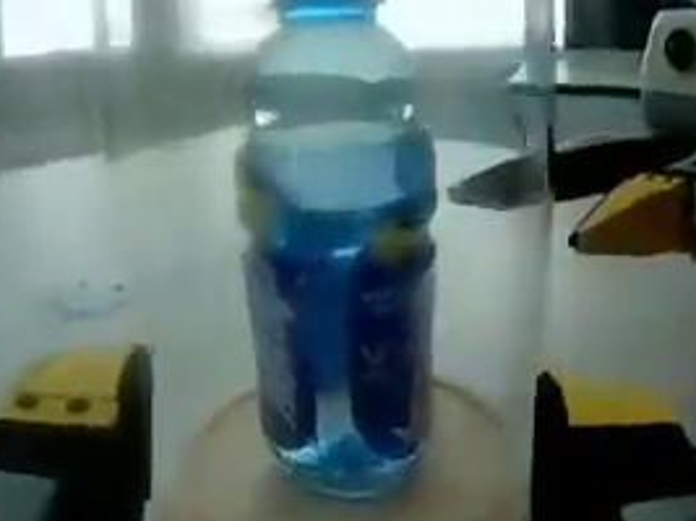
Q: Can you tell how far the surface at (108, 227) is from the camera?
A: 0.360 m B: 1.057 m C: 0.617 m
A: C
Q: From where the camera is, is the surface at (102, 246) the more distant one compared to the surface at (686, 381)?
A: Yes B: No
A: A
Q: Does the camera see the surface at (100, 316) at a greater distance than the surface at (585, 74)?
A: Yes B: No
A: B
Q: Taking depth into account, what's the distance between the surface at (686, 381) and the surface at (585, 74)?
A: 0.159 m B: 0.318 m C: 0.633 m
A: C
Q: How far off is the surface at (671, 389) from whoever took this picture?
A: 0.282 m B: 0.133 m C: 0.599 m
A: A
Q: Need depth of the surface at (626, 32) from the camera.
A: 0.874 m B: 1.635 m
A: A
